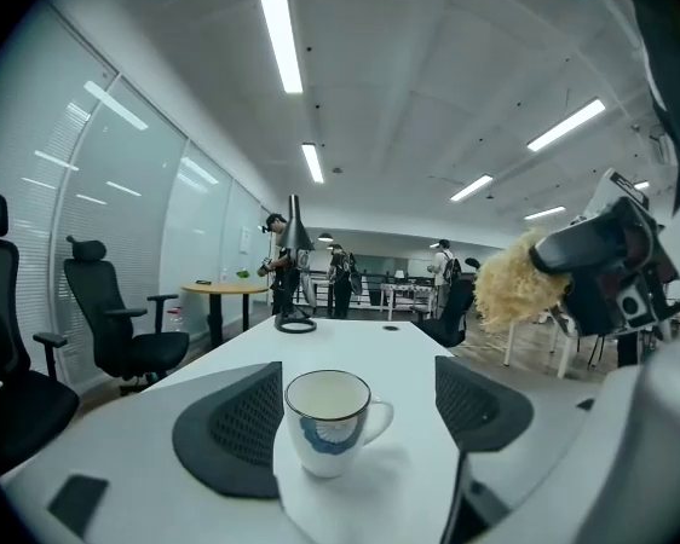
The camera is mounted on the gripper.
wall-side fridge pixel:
not in the image
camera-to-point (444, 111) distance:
2.17 meters
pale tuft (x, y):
(518, 283)
